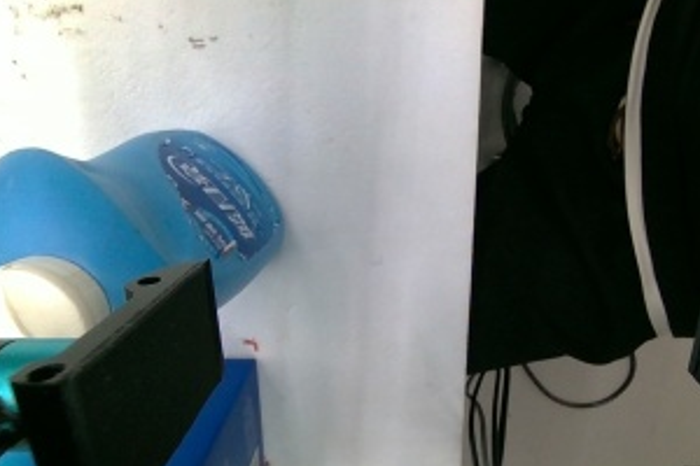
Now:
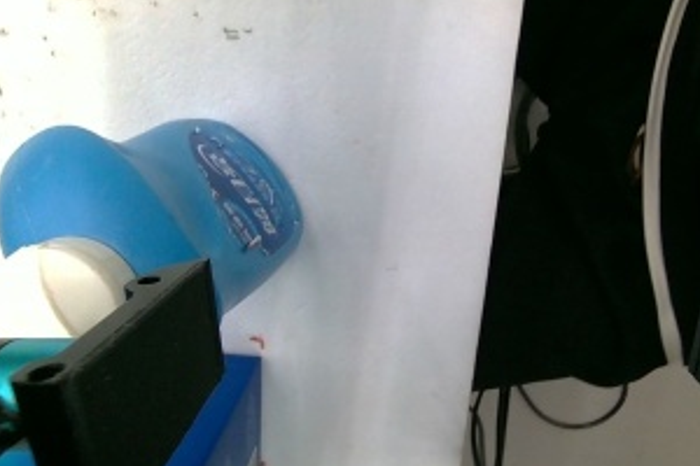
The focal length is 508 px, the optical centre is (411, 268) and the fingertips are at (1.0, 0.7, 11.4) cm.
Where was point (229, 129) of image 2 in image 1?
[203, 137]
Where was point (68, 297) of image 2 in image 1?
[33, 315]
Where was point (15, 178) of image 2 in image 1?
out of view
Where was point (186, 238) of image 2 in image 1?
[154, 250]
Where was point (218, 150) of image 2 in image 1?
[189, 159]
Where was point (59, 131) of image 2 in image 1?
[21, 154]
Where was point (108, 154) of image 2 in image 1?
[70, 174]
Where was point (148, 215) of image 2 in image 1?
[112, 230]
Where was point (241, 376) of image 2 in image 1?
[236, 378]
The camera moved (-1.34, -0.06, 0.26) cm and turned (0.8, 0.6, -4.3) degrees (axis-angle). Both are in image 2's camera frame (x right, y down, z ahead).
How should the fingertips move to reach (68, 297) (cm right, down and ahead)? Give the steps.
Same point in image 1: (33, 315)
Lens distortion: small
Corrected for the turn = (33, 315) rotated by (-0.8, -0.6, 4.3) degrees = (22, 294)
Disparity in x = 22 − 68 = -46 px
Pixels from centre = 22 − 411 = -389 px
Depth = (focal length × move right − pixels from centre × move ahead) / disparity = (508 × (-1.34) − (-389) × 0.26) / (-46) = (-680.72 − (-101.14)) / (-46) = -579.58 / (-46) = 12.6 cm
Right of the camera = (x − centre x) × depth / focal length = (68 − 411) × 12.6 / 508 = -8.5 cm
Down from the camera = (y − centre y) × depth / focal length = (297 − 268) × 12.6 / 508 = 0.7 cm
Offset = (right, down, depth) − fingertips = (-8.5, 0.7, 12.6) − (1.0, 0.7, 11.4) = (-9.5, 0.0, 1.2) cm
Between the fingers? no
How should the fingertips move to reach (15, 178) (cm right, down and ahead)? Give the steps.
Same point in image 1: out of view, so can't triangulate
Depth ≈ 14.9 cm
Right of the camera = (x − centre x) × depth / focal length = (15 − 411) × 14.9 / 508 = -11.6 cm
Down from the camera = (y − centre y) × depth / focal length = (178 − 268) × 14.9 / 508 = -2.6 cm
Offset = (right, down, depth) − fingertips = (-11.6, -2.6, 14.9) − (1.0, 0.7, 11.4) = (-12.6, -3.3, 3.5) cm
Between the fingers? no
